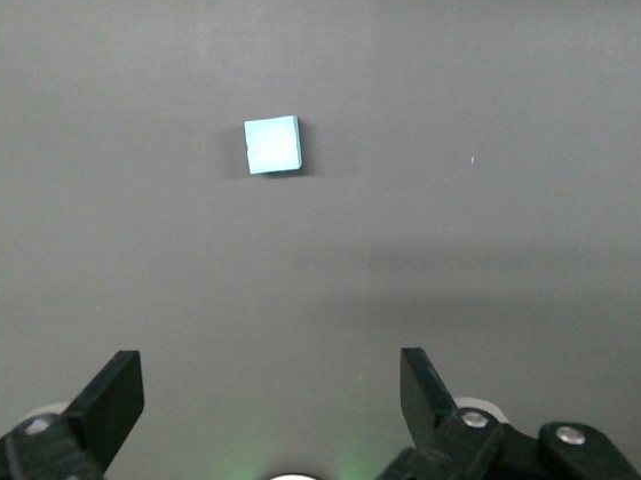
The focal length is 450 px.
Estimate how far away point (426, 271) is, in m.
0.597
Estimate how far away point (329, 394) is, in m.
0.641
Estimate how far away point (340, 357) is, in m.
0.628
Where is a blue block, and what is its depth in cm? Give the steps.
Pixel: (272, 137)
Endpoints: (247, 147), (299, 142)
Apparent size = √((299 − 247)² + (147 − 142)²) = 52 px
Physical size ≈ 6.1 cm
Distance = focal length × physical size ÷ apparent size = 450 × 6.1 ÷ 52 = 52.8 cm
